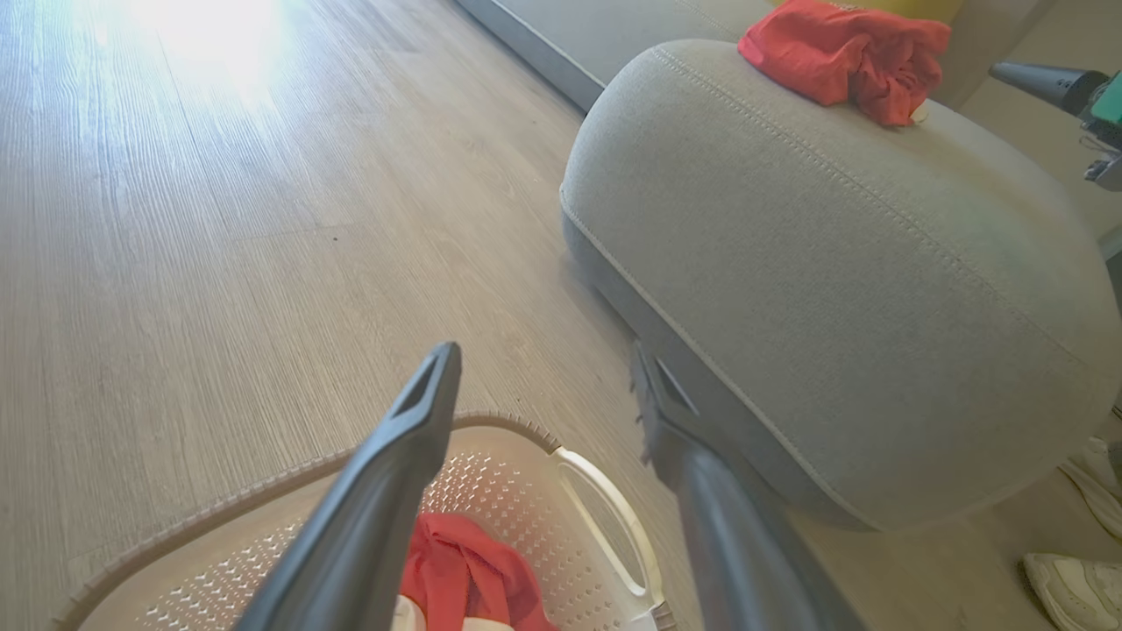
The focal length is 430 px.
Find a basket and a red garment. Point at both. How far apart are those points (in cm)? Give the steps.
Basket: pixel (515, 483), depth: about 33.6 cm
Red garment: pixel (839, 53), depth: about 37.9 cm
Offset across the image: about 47.0 cm
Depth offset = 37.9 - 33.6 = 4.3 cm
Total distance = sqrt(offset across the image^2 + depth offset^2) = sqrt(47.0^2 + 4.3^2) = 47.2 cm
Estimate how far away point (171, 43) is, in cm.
77.3
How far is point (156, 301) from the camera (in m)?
0.447
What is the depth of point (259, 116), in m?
0.707
